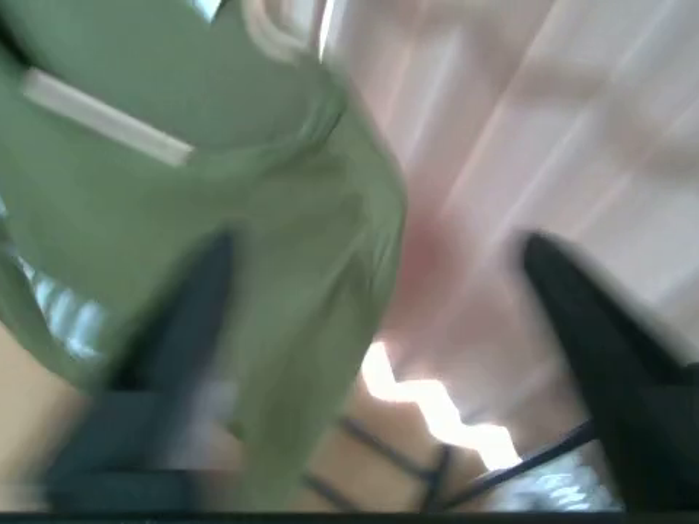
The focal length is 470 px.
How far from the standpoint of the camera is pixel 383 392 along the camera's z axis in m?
1.199

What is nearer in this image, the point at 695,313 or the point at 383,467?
the point at 695,313

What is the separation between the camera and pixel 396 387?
3.984 feet

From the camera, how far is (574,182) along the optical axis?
686 millimetres

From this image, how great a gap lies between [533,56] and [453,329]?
0.604m

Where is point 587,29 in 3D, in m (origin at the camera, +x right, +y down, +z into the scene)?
(0.276, -0.269, 0.546)

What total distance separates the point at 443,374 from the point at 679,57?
0.842 meters

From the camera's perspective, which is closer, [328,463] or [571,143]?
[571,143]

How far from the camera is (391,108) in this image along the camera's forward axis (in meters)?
0.736

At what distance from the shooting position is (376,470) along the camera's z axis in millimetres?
1095

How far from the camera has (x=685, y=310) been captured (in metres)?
0.747

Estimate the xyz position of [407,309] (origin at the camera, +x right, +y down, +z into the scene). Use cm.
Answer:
(12.9, 10.7, 106.2)

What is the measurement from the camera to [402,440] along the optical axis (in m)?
1.144

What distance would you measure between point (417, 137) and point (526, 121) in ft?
0.550

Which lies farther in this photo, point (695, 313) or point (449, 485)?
point (449, 485)

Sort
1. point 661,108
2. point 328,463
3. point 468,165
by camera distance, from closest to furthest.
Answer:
point 661,108
point 468,165
point 328,463

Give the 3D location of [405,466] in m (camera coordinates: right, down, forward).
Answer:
(0.133, 0.482, 1.112)

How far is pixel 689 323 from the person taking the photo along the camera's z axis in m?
0.761

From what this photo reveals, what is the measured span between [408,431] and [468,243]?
1.787ft

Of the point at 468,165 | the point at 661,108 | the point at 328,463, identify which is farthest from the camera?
the point at 328,463

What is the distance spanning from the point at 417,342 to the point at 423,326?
68 millimetres

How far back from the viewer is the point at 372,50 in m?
0.682

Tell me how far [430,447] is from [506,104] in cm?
83.2
